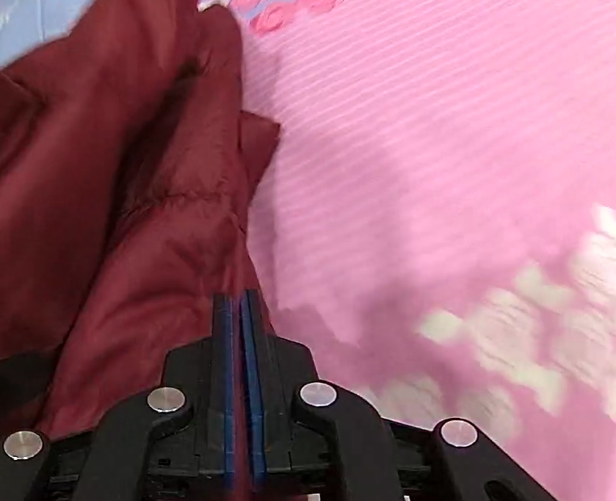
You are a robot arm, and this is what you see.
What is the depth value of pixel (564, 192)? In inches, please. 6
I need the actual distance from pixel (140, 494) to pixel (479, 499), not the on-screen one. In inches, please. 2
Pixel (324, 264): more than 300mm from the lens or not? No.
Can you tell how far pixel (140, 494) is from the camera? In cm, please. 6
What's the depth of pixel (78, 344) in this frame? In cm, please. 14
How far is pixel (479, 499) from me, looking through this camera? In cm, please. 6
